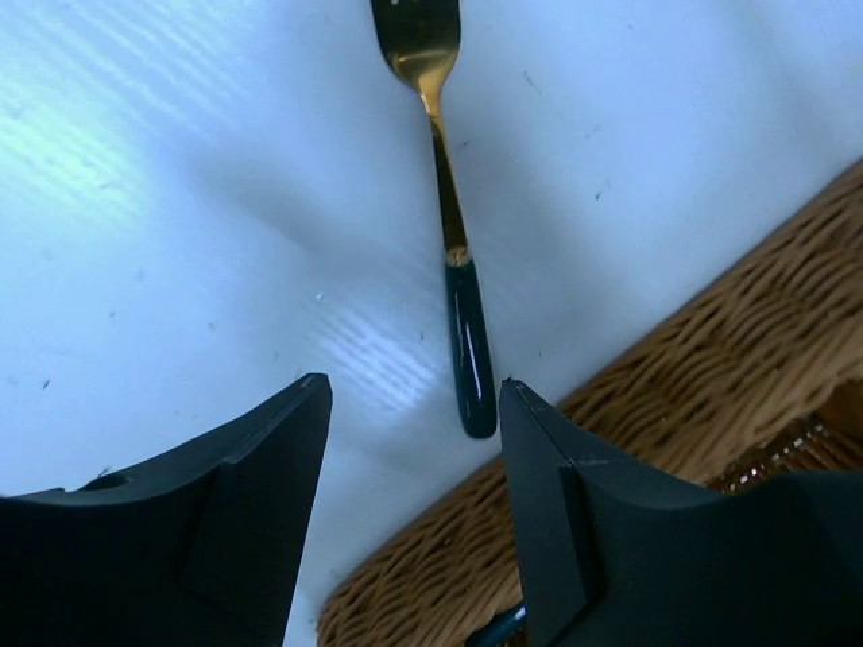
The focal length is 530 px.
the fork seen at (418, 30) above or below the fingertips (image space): above
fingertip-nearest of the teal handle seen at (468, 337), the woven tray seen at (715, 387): the teal handle
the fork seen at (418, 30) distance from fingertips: 9.8 cm
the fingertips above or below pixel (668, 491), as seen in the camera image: above
